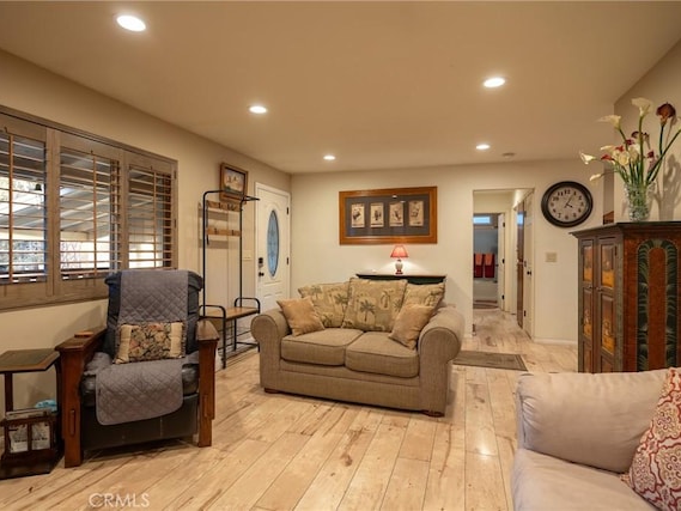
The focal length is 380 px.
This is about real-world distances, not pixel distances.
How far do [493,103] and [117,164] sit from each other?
3.08 m

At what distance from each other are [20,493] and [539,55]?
3.70m

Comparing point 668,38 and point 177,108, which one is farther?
point 177,108

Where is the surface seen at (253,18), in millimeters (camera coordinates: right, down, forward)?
(-450, -1223, 1966)

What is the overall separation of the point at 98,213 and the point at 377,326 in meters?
2.46

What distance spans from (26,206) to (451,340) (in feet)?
9.65

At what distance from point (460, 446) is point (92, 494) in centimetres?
202

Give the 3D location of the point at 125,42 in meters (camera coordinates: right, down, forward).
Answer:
(-1.25, -1.23, 2.21)

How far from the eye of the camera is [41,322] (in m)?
2.54

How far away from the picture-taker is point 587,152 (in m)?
4.55

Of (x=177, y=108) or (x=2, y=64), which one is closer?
(x=2, y=64)

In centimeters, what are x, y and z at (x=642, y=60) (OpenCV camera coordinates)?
(188, -122, 237)

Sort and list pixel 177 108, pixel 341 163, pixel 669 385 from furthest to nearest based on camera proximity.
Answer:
pixel 341 163
pixel 177 108
pixel 669 385

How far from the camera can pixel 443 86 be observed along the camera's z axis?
2.76 meters

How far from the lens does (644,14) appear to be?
1912mm

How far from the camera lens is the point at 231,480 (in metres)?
2.01

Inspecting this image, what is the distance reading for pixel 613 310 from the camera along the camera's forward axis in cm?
214

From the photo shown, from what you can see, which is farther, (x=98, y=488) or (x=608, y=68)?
(x=608, y=68)

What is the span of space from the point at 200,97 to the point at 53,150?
1.08m

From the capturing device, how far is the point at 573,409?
1388 mm

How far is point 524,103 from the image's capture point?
3078 millimetres

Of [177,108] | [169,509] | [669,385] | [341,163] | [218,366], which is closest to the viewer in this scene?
[669,385]

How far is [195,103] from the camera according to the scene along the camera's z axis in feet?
10.3
